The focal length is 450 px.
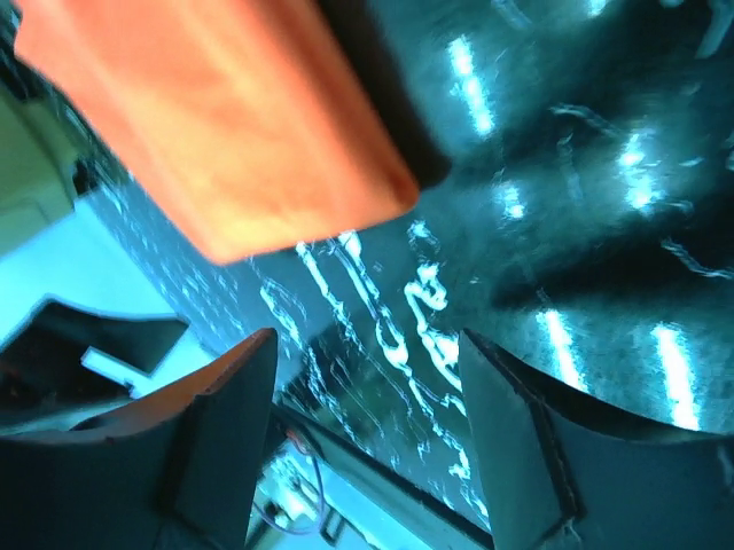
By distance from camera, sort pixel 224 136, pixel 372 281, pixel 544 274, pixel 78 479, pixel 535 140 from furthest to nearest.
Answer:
pixel 372 281 > pixel 224 136 > pixel 544 274 > pixel 535 140 > pixel 78 479

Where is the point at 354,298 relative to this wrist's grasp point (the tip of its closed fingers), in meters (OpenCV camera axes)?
(-0.006, -0.010, 0.069)

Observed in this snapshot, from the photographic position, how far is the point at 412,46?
0.10 m

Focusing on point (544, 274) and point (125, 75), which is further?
point (125, 75)

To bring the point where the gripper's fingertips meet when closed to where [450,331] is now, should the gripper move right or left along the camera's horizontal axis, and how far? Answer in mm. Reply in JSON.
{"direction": "right", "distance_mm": 32}

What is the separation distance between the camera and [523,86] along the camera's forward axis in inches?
3.61

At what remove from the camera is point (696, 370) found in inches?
4.19

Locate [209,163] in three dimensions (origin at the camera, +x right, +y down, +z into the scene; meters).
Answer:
(-0.066, -0.048, 0.183)

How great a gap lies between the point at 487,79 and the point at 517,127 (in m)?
0.01

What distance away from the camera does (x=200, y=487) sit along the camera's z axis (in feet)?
0.27

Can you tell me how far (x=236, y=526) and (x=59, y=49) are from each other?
0.774ft

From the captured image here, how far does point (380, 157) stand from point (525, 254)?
48 millimetres

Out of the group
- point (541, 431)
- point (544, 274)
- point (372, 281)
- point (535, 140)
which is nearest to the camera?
point (541, 431)

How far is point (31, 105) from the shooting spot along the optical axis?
44.2 cm

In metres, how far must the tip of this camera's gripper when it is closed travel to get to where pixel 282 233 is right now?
0.06

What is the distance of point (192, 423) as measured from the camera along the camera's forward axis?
0.258 ft

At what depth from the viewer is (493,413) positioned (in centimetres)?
10.6

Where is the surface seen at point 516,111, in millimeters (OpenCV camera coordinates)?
(31, -36, 97)

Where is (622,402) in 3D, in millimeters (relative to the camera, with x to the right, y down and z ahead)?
(74, 37, 132)

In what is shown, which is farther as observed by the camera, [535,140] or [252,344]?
[252,344]

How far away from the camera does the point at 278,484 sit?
5.025 ft

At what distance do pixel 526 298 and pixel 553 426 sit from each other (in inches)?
2.52

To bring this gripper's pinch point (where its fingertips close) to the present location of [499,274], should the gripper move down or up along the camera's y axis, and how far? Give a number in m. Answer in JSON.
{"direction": "up", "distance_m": 0.021}

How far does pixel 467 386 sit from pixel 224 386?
2.88 inches

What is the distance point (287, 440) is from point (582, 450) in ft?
2.15

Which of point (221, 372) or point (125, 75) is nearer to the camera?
point (221, 372)

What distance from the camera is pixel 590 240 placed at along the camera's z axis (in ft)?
0.34
